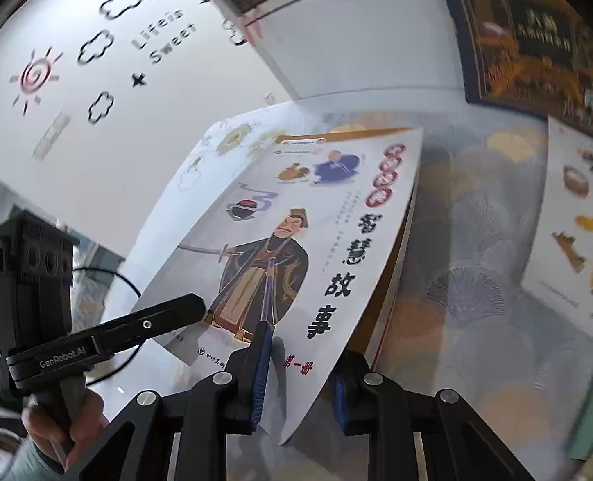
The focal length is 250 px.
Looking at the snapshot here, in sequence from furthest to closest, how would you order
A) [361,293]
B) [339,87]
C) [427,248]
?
[339,87] > [427,248] > [361,293]

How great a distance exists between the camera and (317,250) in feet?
0.489

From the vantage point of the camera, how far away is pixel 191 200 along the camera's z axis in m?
0.410

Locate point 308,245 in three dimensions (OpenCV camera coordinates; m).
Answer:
(0.008, 0.003, 0.155)

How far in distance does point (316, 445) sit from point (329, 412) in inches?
1.08

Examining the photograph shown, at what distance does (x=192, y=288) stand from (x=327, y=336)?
0.109 metres

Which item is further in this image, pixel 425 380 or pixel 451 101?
pixel 451 101

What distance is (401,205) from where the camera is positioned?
13.9 cm

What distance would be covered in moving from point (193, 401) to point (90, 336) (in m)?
0.077

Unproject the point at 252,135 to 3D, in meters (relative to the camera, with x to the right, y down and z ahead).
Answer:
(-0.077, -0.188, 0.417)

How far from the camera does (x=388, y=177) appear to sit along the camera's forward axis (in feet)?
0.517

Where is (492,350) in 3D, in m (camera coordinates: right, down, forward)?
(0.121, 0.063, 0.108)

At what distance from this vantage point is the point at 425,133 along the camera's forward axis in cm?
22.5

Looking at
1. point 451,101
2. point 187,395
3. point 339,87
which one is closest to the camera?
point 187,395

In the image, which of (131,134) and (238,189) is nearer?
(238,189)

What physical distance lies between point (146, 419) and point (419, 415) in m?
0.081

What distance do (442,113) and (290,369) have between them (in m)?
0.296

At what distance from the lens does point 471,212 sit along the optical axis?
0.160 meters

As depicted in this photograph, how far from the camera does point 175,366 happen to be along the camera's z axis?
9.14 inches

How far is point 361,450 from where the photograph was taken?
115 mm

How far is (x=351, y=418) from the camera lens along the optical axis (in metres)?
0.060

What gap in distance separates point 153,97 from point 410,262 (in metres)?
1.535

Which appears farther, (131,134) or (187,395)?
(131,134)
